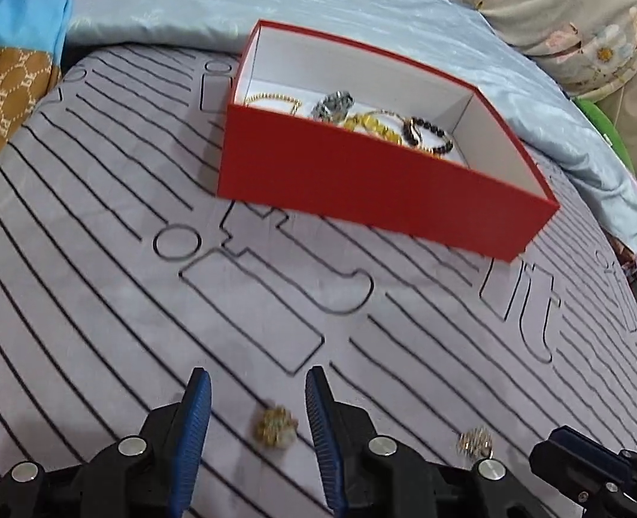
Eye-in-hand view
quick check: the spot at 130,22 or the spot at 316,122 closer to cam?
the spot at 316,122
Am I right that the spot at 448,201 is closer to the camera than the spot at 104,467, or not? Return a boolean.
false
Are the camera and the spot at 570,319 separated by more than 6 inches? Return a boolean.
true
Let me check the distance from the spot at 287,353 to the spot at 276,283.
1.5 inches
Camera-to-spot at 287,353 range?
6.7 inches
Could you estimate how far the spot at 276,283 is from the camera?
7.5 inches
